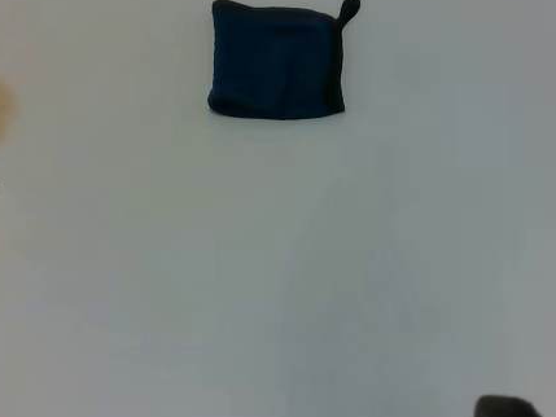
From the camera's viewpoint, the farther of the spot at pixel [274, 39] and the spot at pixel [188, 325] is the spot at pixel [274, 39].
The rag located at [275, 62] lies at a distance from the spot at pixel [125, 365] of about twenty-seven centimetres.
The range from the camera to the spot at pixel [125, 365] is fifty centimetres.
The camera sees the rag located at [275, 62] at a depth of sixty-four centimetres.
Measured in 3D, the distance from the spot at pixel [188, 325] to the spot at pixel [257, 360] is five centimetres.
